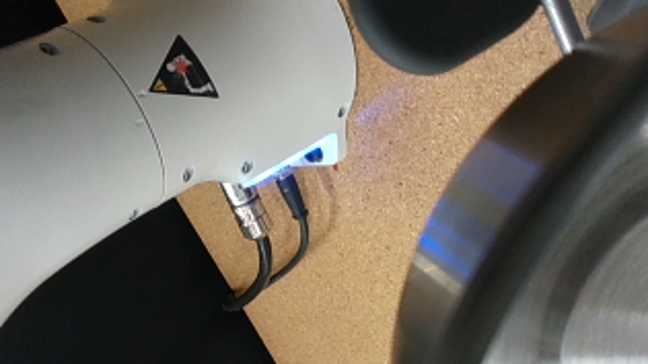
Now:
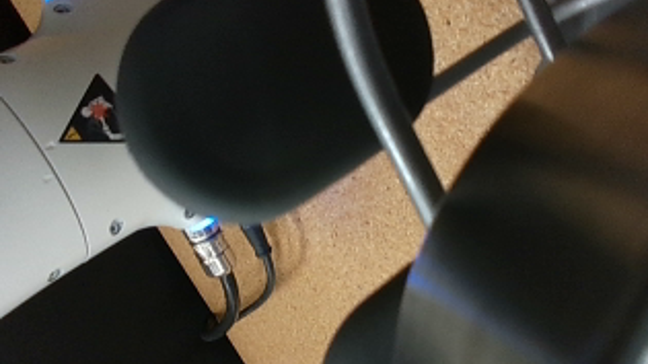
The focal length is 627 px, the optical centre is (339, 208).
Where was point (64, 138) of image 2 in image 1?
[153, 88]
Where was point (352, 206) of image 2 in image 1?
[387, 169]
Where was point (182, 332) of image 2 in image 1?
[203, 306]
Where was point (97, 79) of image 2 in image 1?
[179, 39]
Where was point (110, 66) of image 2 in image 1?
[189, 29]
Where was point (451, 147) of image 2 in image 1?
[487, 106]
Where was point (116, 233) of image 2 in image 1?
[187, 180]
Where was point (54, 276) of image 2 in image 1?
[133, 215]
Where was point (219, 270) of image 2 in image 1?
[256, 232]
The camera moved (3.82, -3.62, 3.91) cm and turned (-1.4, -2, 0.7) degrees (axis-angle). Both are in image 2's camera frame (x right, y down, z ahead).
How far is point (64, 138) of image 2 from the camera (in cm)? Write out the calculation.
Match in image 1: (153, 88)
Lens distortion: small
Without the rotation = (153, 88) rotated by (1.4, 2, -0.7) degrees = (174, 75)
Parallax in x = 174 - 64 = 110 px
Pixels from centre = 174 - 339 = -165 px
Depth = (focal length * move right - pixels from centre * move ahead) / parallax = (627 * 3.82 - (-165) * 3.91) / 110 = (2395.14 - (-645.15)) / 110 = 3040.29 / 110 = 27.6 cm
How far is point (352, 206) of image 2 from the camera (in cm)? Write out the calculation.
Match in image 1: (387, 169)
Lens distortion: small
Without the rotation = (387, 169) rotated by (1.4, 2, -0.7) degrees = (409, 153)
Parallax in x = 409 - 352 = 57 px
Pixels from centre = 409 - 339 = 70 px
Depth = (focal length * move right - pixels from centre * move ahead) / parallax = (627 * 3.82 - 70 * 3.91) / 57 = (2395.14 - 273.7) / 57 = 2121.44 / 57 = 37.2 cm
